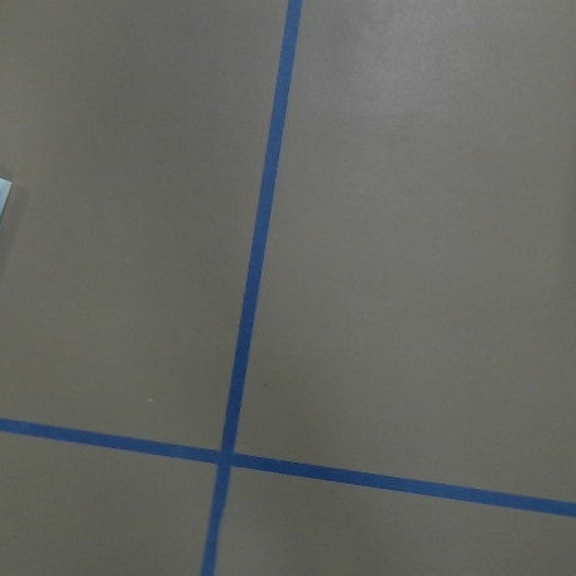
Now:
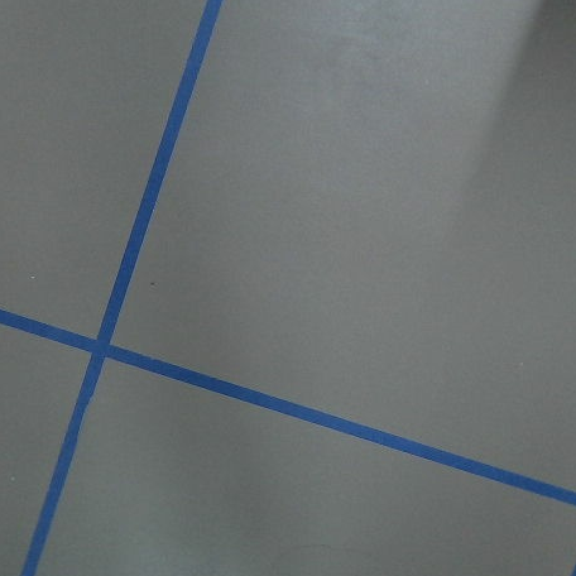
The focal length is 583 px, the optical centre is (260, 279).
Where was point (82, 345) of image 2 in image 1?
[207, 458]
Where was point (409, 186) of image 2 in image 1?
[508, 243]
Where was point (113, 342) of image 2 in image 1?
[236, 451]
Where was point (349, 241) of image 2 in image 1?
[456, 310]
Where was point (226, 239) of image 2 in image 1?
[331, 330]
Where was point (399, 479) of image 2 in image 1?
[560, 549]
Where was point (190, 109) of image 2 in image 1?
[273, 211]
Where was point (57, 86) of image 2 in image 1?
[145, 215]
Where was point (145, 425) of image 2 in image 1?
[283, 530]
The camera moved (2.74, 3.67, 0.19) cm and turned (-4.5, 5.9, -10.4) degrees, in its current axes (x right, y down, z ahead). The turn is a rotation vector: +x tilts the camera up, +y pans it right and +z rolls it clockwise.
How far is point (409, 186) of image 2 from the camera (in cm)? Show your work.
In image 1: (508, 243)
Lens distortion: small
Without the rotation = (508, 243) rotated by (4.5, -5.9, 10.4) degrees = (447, 238)
Shift in y = 238 - 186 = 52 px
Pixels from centre = 238 - 279 = -41 px
Depth = (focal length · move down - pixels from centre · move ahead) / shift = (583 · 3.67 - (-41) · 0.19) / 52 = (2139.61 - (-7.79)) / 52 = 2147.4 / 52 = 41.3 cm
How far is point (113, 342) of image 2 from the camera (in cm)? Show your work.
In image 1: (236, 451)
Lens distortion: small
Without the rotation = (236, 451) rotated by (4.5, -5.9, 10.4) degrees = (150, 392)
Shift in y = 392 - 342 = 50 px
Pixels from centre = 392 - 279 = 113 px
Depth = (focal length · move down - pixels from centre · move ahead) / shift = (583 · 3.67 - 113 · 0.19) / 50 = (2139.61 - 21.47) / 50 = 2118.14 / 50 = 42.4 cm
